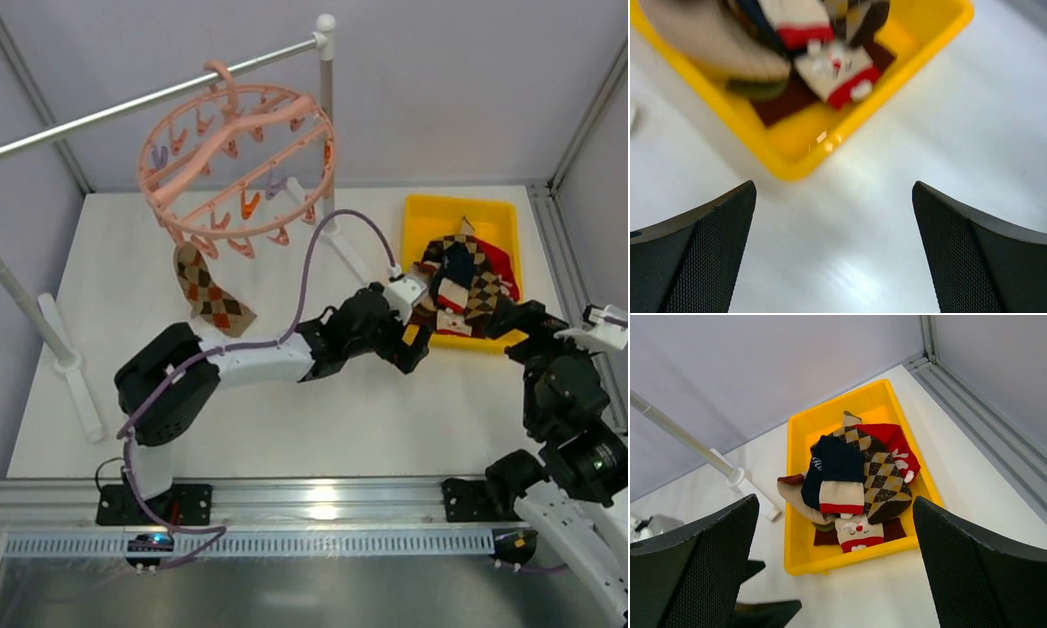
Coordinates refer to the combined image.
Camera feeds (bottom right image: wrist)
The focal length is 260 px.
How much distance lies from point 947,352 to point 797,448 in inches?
17.03

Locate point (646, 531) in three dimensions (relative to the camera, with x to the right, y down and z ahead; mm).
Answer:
(-158, 49, 206)

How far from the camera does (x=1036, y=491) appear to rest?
377 mm

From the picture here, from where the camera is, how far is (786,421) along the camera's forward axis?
2.419ft

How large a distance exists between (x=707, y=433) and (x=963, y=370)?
0.677 meters

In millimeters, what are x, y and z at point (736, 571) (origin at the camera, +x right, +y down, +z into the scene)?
(-48, 47, 119)

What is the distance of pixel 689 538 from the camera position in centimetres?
8.4

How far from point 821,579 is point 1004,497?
30.8cm

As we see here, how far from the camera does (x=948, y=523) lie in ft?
0.340

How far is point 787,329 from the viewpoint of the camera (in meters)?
0.577

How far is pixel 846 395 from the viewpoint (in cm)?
56.6

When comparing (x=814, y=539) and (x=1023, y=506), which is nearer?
(x=1023, y=506)

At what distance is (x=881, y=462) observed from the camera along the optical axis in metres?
0.432

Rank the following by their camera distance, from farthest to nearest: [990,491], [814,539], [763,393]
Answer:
[763,393], [814,539], [990,491]

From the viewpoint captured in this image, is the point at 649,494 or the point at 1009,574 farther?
the point at 649,494

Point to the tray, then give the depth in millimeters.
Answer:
(797, 439), 580 millimeters

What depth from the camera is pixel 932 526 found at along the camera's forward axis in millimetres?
122

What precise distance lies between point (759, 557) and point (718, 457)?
23.9cm
